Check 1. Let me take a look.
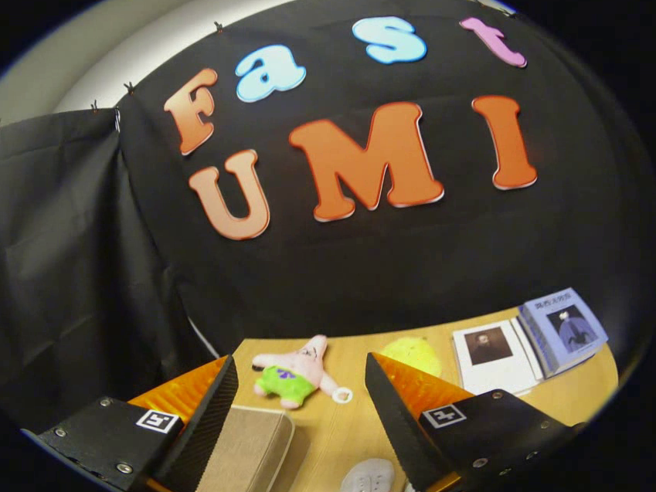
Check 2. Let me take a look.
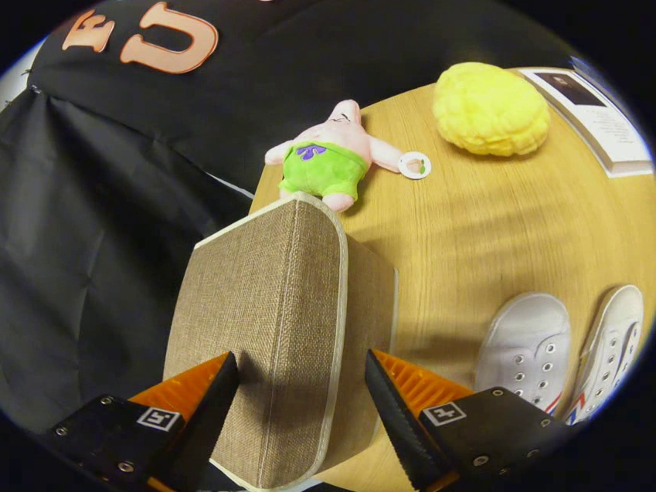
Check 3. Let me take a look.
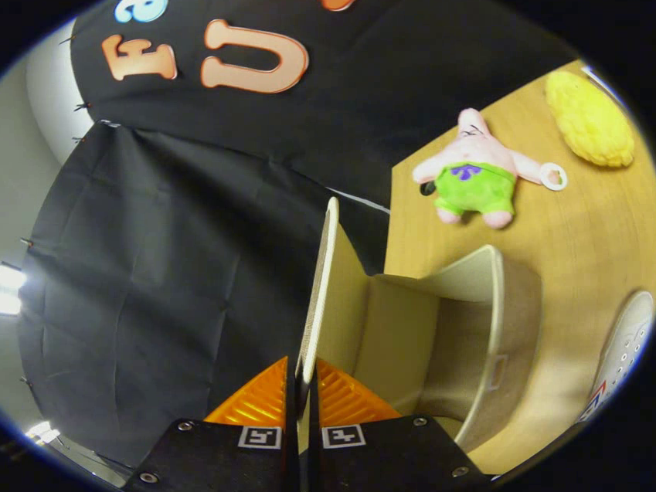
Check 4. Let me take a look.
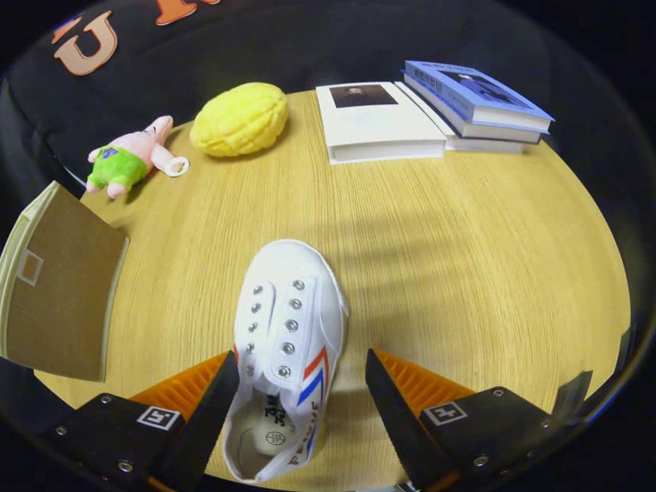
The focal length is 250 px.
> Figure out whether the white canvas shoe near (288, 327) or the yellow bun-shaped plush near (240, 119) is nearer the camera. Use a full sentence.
The nearer to the camera, of the yellow bun-shaped plush near (240, 119) and the white canvas shoe near (288, 327), is the white canvas shoe.
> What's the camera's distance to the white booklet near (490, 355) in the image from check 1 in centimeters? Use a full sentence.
Measured from the camera, the white booklet near (490, 355) in the image from check 1 is 42.9 centimetres away.
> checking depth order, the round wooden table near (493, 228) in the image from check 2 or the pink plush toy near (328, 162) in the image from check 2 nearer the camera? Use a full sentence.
Of the round wooden table near (493, 228) in the image from check 2 and the pink plush toy near (328, 162) in the image from check 2, the one in front from the camera's view is the round wooden table.
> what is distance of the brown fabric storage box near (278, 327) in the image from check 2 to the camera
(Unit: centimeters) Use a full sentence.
Relative to the camera, the brown fabric storage box near (278, 327) in the image from check 2 sits at a depth of 13.8 centimetres.
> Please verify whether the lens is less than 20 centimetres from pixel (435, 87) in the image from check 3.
No.
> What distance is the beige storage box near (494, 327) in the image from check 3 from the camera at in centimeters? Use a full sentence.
The camera is separated from the beige storage box near (494, 327) in the image from check 3 by 15.8 centimetres.
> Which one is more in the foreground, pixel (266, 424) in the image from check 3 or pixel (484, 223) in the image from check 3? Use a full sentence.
Between pixel (484, 223) in the image from check 3 and pixel (266, 424) in the image from check 3, the nearer to the camera turns out to be pixel (266, 424) in the image from check 3.
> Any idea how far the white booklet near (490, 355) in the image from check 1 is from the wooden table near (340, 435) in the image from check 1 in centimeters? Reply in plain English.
Straight-line distance, the white booklet near (490, 355) in the image from check 1 to the wooden table near (340, 435) in the image from check 1: 37.5 centimetres.
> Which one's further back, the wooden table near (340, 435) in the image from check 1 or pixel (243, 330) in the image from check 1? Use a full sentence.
Of the wooden table near (340, 435) in the image from check 1 and pixel (243, 330) in the image from check 1, the more remote from the camera is pixel (243, 330) in the image from check 1.
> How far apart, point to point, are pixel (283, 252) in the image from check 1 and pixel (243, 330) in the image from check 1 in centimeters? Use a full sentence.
distance from pixel (283, 252) in the image from check 1 to pixel (243, 330) in the image from check 1 is roughly 50.0 centimetres
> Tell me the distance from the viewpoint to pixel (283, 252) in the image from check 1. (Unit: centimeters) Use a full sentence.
Pixel (283, 252) in the image from check 1 lies at roughly 78.7 centimetres from the camera.
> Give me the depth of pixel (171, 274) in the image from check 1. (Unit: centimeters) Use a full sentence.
The distance from the camera to pixel (171, 274) in the image from check 1 is 91.2 centimetres.
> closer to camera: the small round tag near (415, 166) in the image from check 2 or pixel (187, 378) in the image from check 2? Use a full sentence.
Between the small round tag near (415, 166) in the image from check 2 and pixel (187, 378) in the image from check 2, the one more in the foreground is pixel (187, 378) in the image from check 2.
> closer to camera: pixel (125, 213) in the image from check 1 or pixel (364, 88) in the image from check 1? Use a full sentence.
Of pixel (125, 213) in the image from check 1 and pixel (364, 88) in the image from check 1, the shallower in depth is pixel (364, 88) in the image from check 1.
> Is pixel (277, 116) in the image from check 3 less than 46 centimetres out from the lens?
No.
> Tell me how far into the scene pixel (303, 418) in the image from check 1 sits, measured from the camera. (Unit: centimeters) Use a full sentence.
From the look of it, pixel (303, 418) in the image from check 1 is 43.5 centimetres from the camera.
